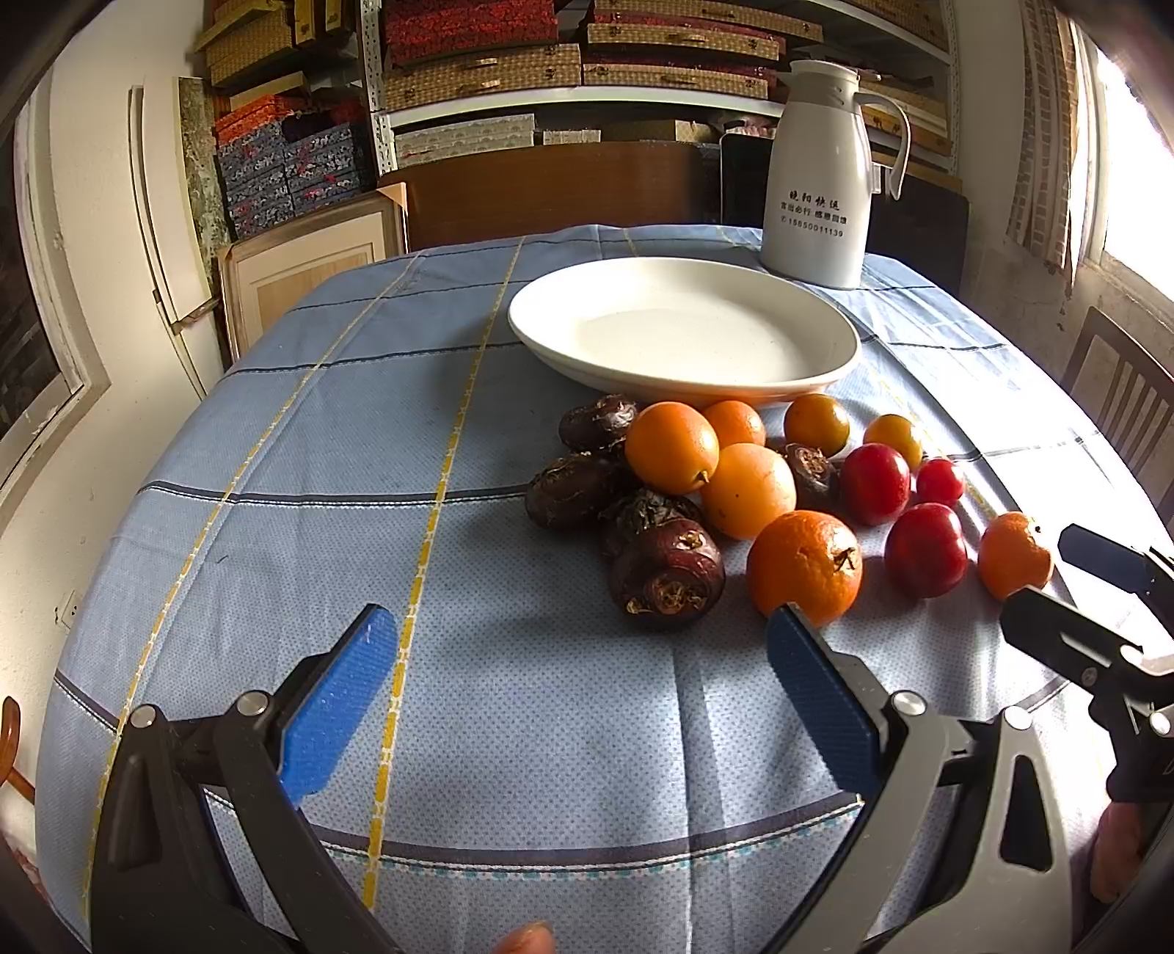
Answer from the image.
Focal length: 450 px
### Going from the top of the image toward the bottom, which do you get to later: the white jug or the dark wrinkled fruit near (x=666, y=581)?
The dark wrinkled fruit

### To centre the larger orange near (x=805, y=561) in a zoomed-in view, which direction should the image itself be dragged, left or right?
Left

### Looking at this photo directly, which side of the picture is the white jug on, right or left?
Right

